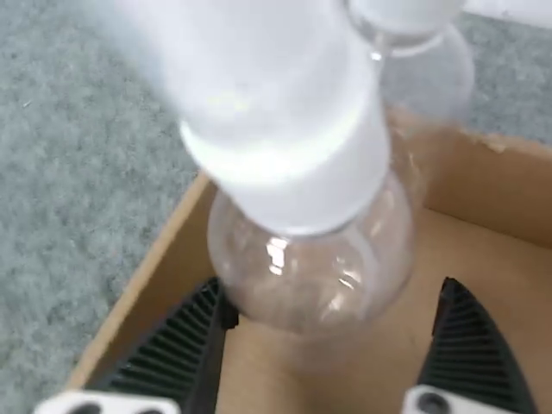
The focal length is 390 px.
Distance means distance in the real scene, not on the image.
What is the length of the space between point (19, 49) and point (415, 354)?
294 mm

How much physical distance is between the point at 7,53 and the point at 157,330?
25.6 cm

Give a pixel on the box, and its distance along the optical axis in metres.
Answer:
[492, 234], 0.168 metres

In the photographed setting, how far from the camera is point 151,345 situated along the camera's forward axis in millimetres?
89

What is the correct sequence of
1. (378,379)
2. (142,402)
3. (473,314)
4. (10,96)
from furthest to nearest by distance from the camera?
(10,96) → (378,379) → (473,314) → (142,402)

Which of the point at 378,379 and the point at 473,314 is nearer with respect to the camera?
the point at 473,314

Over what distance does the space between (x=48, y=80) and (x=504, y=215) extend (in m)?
0.257

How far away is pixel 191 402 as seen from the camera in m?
0.077

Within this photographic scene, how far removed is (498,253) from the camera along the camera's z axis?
16.3 cm

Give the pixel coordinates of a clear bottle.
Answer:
(310, 268)

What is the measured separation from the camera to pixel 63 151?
0.208 metres

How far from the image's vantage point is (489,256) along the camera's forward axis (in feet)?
0.534

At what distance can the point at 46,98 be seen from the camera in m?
0.228

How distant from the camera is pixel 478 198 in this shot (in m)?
0.158

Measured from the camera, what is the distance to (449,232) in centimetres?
16.9

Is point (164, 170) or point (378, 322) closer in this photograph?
point (378, 322)

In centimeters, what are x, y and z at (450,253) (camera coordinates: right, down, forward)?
(7.0, 1.9, 16.5)

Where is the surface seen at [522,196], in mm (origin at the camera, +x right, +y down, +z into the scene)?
(89, -4, 146)

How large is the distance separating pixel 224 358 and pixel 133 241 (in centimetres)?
6.9
